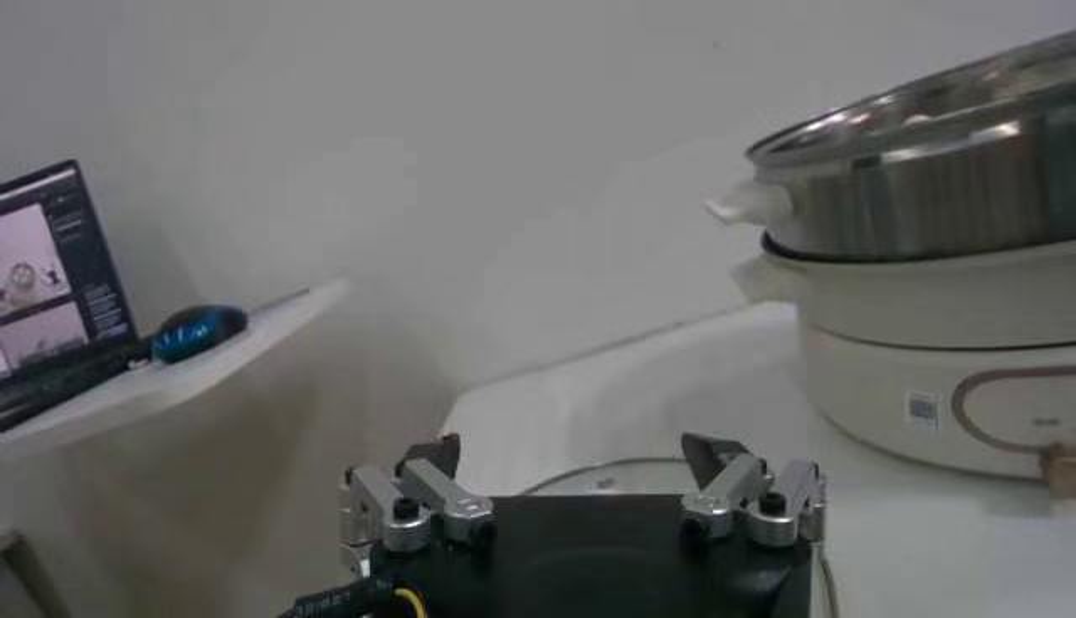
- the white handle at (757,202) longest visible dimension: 0.061 meters.
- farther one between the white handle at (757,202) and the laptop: The laptop.
